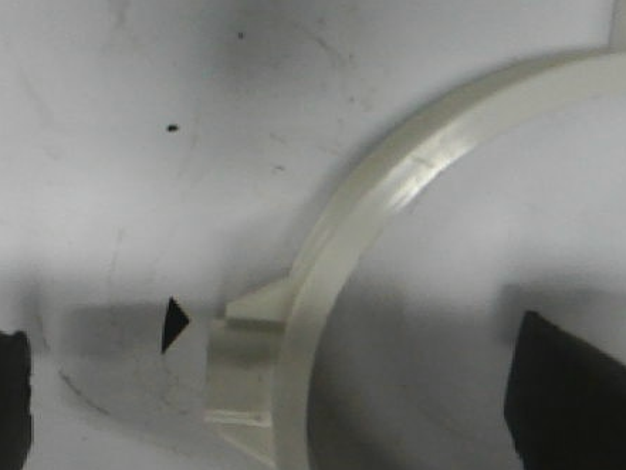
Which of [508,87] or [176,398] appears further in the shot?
[176,398]

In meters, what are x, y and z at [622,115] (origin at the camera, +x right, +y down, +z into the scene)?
(0.056, -0.022, 0.130)

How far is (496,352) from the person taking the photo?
13.8 cm

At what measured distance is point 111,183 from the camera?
0.411ft

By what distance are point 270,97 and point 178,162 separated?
2.1cm

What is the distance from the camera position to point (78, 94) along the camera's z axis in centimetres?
12.1

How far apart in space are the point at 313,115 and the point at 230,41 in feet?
0.064

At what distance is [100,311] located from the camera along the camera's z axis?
0.131 metres

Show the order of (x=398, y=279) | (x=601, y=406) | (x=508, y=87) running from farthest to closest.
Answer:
(x=398, y=279) → (x=508, y=87) → (x=601, y=406)

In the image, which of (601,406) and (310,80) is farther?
(310,80)

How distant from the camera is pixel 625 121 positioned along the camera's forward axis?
0.130 metres

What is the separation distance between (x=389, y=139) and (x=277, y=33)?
0.090 feet

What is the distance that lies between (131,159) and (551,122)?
0.077m

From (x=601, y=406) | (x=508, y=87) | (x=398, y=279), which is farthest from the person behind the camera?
(x=398, y=279)

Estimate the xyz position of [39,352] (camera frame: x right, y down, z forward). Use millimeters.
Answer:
(-52, 23, 131)

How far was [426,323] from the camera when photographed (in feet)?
0.446

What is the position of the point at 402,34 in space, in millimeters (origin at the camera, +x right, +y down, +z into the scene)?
(16, -35, 124)

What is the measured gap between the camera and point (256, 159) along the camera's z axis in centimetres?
12.6

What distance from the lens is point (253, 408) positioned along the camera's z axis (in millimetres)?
122

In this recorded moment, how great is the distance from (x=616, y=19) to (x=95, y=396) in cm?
11.8

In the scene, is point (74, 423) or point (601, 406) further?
point (74, 423)

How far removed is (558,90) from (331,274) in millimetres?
46

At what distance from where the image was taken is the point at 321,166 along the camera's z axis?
0.419 feet
